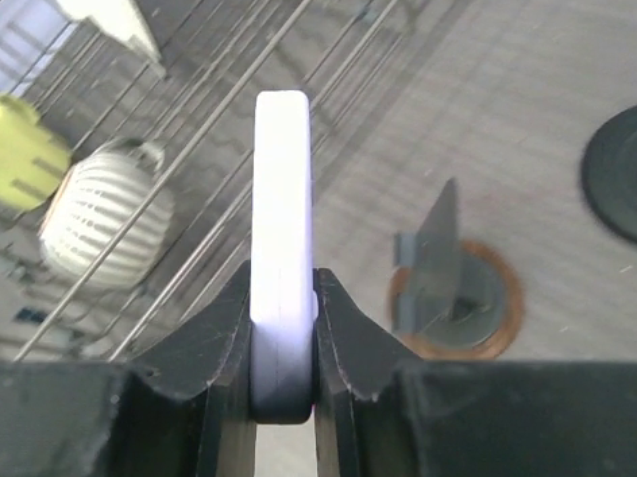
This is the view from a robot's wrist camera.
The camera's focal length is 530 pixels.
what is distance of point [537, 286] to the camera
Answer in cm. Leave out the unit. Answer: 36.9
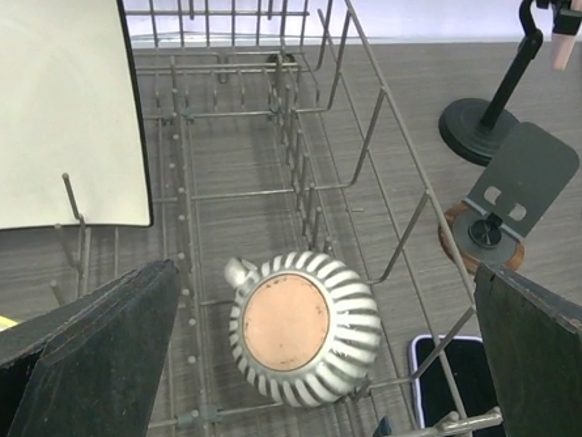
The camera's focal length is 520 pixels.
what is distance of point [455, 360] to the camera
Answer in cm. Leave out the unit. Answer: 43.7
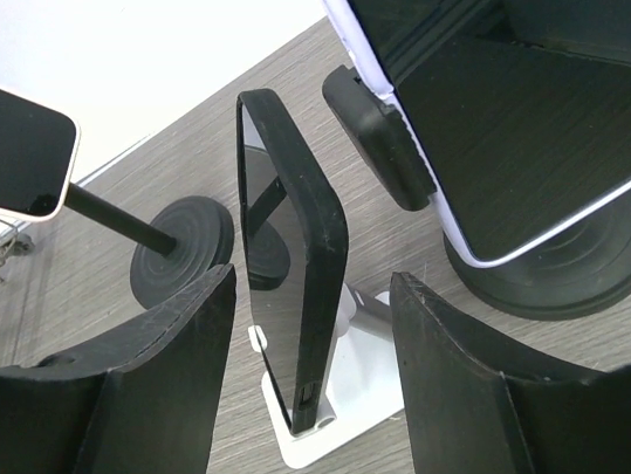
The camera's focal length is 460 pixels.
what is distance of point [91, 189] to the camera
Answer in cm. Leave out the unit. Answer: 55.5
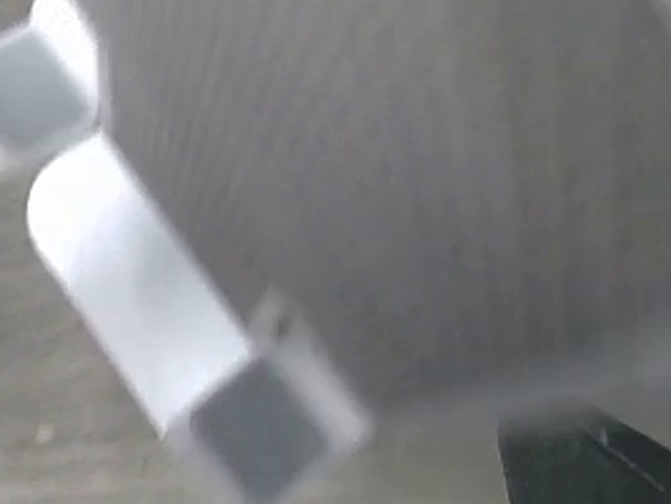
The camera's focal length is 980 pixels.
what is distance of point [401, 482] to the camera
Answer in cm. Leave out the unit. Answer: 16.8
